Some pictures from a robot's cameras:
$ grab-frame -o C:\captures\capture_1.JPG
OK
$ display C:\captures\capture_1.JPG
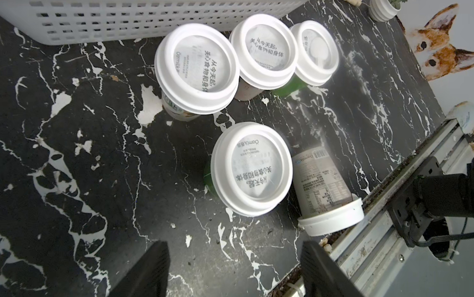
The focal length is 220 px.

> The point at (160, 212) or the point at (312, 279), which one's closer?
The point at (312, 279).
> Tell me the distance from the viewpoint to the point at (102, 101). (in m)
0.202 m.
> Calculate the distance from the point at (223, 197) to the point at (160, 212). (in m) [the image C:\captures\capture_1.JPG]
0.074 m.
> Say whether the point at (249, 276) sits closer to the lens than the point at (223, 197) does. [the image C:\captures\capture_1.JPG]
No.
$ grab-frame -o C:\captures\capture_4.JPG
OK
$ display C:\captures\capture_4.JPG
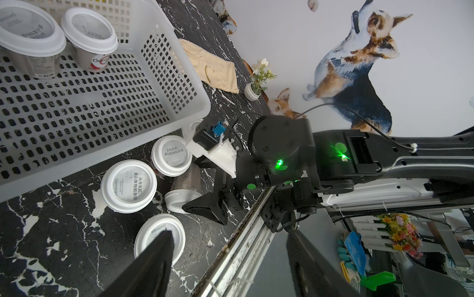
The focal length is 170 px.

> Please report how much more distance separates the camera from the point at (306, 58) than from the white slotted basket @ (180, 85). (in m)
0.256 m.
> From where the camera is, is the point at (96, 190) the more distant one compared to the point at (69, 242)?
Yes.
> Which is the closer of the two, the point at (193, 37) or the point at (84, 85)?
The point at (84, 85).
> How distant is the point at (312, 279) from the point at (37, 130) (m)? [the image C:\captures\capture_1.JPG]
0.222 m.
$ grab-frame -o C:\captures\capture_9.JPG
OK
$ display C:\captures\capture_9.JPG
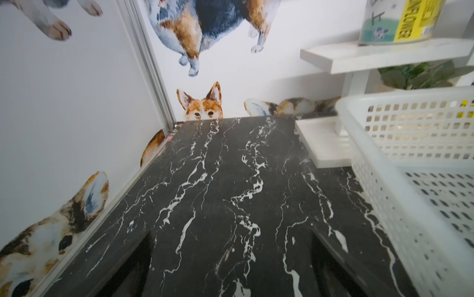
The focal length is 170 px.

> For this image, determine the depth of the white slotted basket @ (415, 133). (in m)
0.230 m.
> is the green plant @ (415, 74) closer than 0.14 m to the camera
No.
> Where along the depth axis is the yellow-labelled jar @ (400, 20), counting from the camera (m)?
0.214 m.
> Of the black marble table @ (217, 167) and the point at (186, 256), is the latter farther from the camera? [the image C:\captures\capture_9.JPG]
No.
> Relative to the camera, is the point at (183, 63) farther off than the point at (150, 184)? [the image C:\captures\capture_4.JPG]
Yes.
